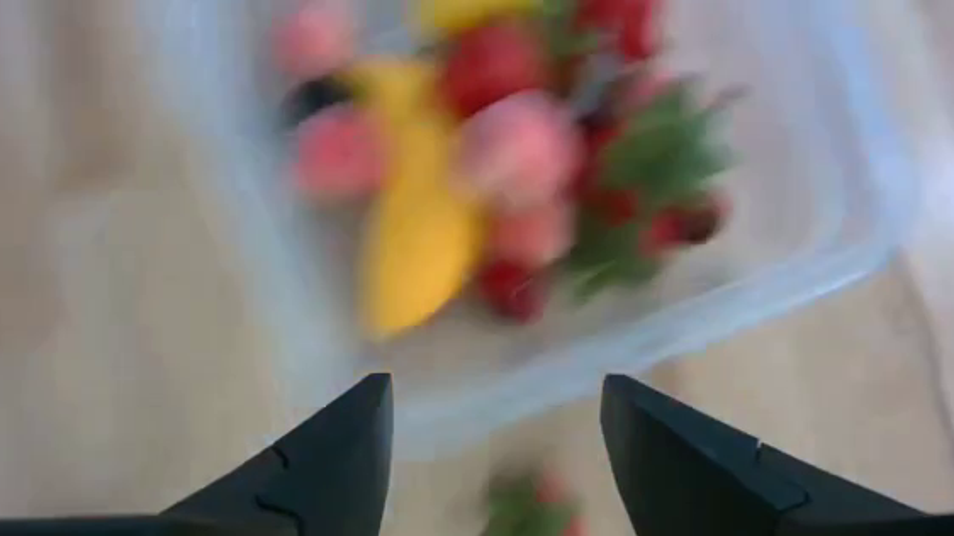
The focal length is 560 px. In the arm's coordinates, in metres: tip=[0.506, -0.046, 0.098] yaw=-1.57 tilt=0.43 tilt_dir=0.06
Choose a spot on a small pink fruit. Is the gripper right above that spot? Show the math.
Small pink fruit: at (316, 27)
Going straight down, the gripper lands at: (493, 375)
Error right in the picture: about -0.061 m
Error up in the picture: about 0.119 m
Picture right, in the arm's axes = (cos(yaw), sin(yaw)) = (cos(-1.57), sin(-1.57)) = (0.001, -1.000)
Picture up, in the arm's axes = (-sin(yaw), cos(yaw)) = (1.000, 0.001)
Move = error right * picture right + error up * picture up = -0.061 * (0.001, -1.000) + 0.119 * (1.000, 0.001) = (0.119, 0.061) m
Goal = tip + move = (0.506, -0.046) + (0.119, 0.061) = (0.625, 0.015) m
Distance to move = sqrt(0.119^2 + 0.061^2) = 0.134 m
Lined up (within 0.02 m)? 0.134 >= 0.02, so no
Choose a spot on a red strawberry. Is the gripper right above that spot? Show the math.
Red strawberry: at (493, 68)
Going straight down, the gripper lands at: (493, 375)
Error right in the picture: about -0.002 m
Error up in the picture: about 0.093 m
Picture right, in the arm's axes = (cos(yaw), sin(yaw)) = (cos(-1.57), sin(-1.57)) = (0.001, -1.000)
Picture up, in the arm's axes = (-sin(yaw), cos(yaw)) = (1.000, 0.001)
Move = error right * picture right + error up * picture up = -0.002 * (0.001, -1.000) + 0.093 * (1.000, 0.001) = (0.093, 0.002) m
Goal = tip + move = (0.506, -0.046) + (0.093, 0.002) = (0.599, -0.044) m
Distance to move = sqrt(0.093^2 + 0.002^2) = 0.093 m
Lined up (within 0.02 m)? 0.093 >= 0.02, so no
